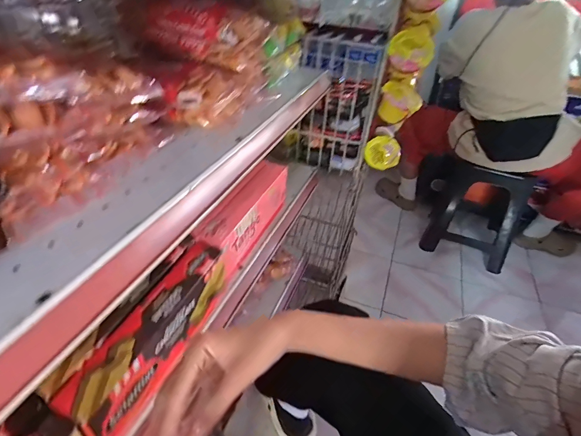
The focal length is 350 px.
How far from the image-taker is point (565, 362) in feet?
0.875

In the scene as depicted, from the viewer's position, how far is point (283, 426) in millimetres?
775

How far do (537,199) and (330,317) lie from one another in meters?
1.495

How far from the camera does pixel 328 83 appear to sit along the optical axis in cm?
63.1

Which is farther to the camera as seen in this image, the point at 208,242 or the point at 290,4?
the point at 290,4

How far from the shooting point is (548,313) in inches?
51.41

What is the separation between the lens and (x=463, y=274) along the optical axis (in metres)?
1.465

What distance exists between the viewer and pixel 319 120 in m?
0.734

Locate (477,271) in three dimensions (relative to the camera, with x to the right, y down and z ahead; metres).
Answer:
(0.779, 0.221, 1.449)

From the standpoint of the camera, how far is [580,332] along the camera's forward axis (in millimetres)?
1264

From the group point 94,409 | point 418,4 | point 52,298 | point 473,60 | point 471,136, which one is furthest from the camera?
point 471,136

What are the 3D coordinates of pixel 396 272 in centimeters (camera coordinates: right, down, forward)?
(46.1, 23.9, 151.9)

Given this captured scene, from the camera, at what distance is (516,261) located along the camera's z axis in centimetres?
153.5

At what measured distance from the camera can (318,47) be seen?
24.86 inches

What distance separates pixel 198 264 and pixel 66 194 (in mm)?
161

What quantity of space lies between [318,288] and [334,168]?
1.837 feet

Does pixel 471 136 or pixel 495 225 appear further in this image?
pixel 495 225

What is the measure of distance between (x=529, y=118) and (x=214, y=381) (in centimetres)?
125.8

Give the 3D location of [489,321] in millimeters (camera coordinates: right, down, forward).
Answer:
(210, 110, 369)

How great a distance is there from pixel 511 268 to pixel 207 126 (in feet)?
4.706

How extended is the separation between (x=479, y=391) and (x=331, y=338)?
0.480ft

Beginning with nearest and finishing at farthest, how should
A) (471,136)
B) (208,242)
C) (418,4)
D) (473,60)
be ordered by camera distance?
(208,242) < (418,4) < (473,60) < (471,136)
